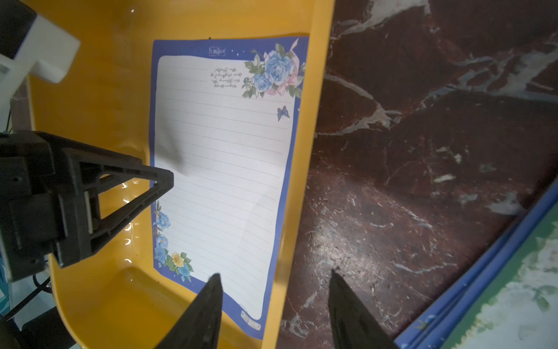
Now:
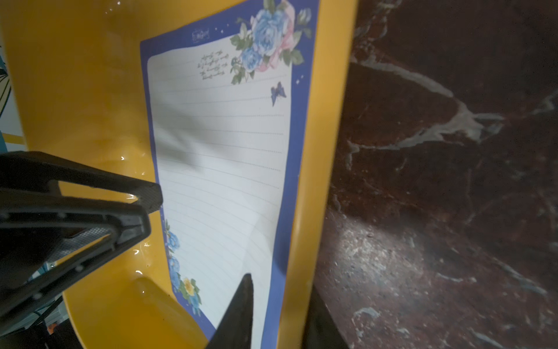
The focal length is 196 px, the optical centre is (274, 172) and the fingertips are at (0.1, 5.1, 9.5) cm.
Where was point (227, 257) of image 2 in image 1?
[226, 229]
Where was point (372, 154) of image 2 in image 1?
[325, 139]
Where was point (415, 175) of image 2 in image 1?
[353, 153]
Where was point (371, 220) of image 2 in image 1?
[326, 188]
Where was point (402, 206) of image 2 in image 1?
[346, 176]
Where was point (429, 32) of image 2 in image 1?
[357, 57]
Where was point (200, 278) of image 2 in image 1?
[192, 250]
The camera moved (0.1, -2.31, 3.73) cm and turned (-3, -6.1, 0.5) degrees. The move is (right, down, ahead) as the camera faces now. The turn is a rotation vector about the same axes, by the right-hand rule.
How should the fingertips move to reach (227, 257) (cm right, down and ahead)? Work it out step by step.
In image 1: (226, 229)
Lens distortion: small
Corrected for the turn = (226, 229) rotated by (3, 6.1, -0.5) degrees = (249, 217)
Parallax in y = 217 - 257 = -40 px
Pixels from centre = 217 - 172 = 45 px
Depth = (focal length · move down - pixels from centre · move ahead) / parallax = (196 · (-2.31) - 45 · 3.73) / (-40) = (-452.76 - 167.85) / (-40) = -620.61 / (-40) = 15.5 cm
Right of the camera ≈ -3.7 cm
Down from the camera ≈ 6.3 cm
From the fingertips = (right, down, depth) - fingertips = (-3.7, 6.3, 15.5) - (0.1, 5.1, 9.5) = (-3.8, 1.2, 6.0) cm
Between the fingers? no
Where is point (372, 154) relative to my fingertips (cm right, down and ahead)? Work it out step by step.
In image 1: (325, 139)
Lens distortion: small, but non-square pixels can throw off triangulation
Depth ≈ 11.0 cm
Right of the camera = (x - centre x) · depth / focal length = (372 - 274) · 11.0 / 196 = 5.5 cm
Down from the camera = (y - centre y) · depth / focal length = (154 - 172) · 11.0 / 196 = -1.0 cm
From the fingertips = (right, down, depth) - fingertips = (5.5, -1.0, 11.0) - (0.1, 5.1, 9.5) = (5.4, -6.1, 1.5) cm
Between the fingers? no
